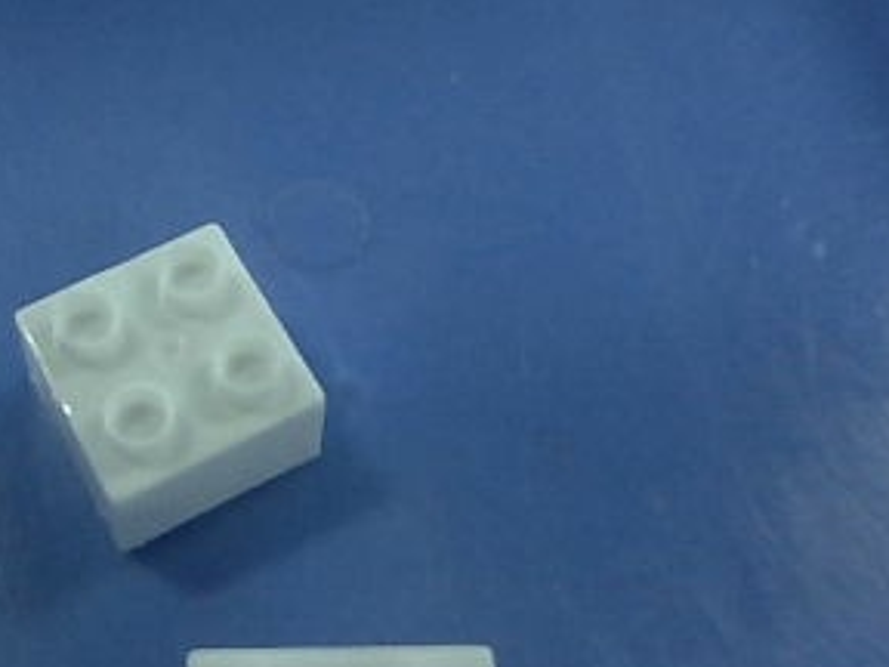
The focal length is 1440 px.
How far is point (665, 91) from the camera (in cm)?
23.9
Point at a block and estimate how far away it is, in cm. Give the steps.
Position in the image: (183, 399)
Endpoints: (118, 268), (231, 494)
Size in the image = sqrt((231 - 118)**2 + (494 - 268)**2) = 253 px
Real size ~ 3.5 cm
Depth = focal length * real size / size in the image = 1440 * 3.5 / 253 = 19.9 cm
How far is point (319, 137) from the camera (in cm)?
23.6
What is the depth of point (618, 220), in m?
0.227
